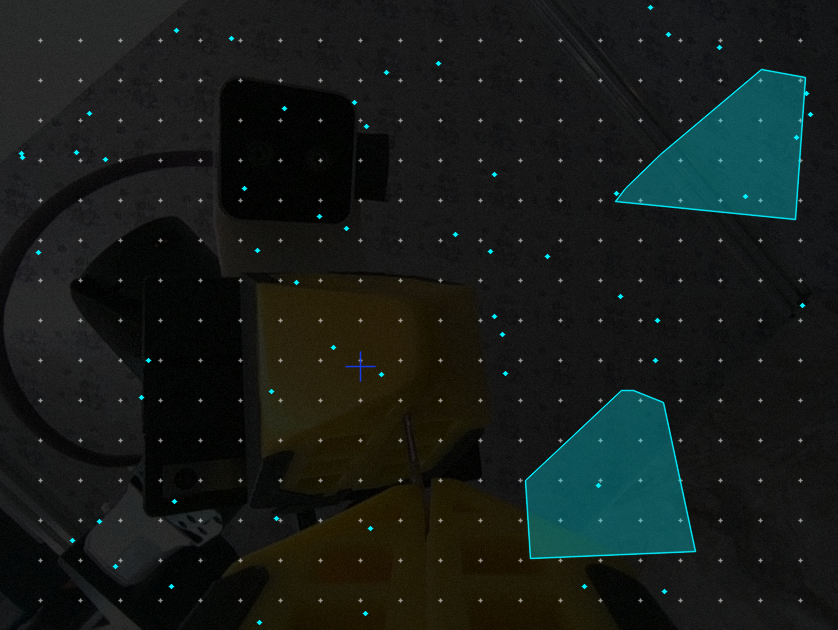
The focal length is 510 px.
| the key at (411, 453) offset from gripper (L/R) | left: 0.3 centimeters |
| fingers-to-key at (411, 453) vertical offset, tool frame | up: 0.5 centimeters |
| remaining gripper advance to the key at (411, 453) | 0.9 centimeters |
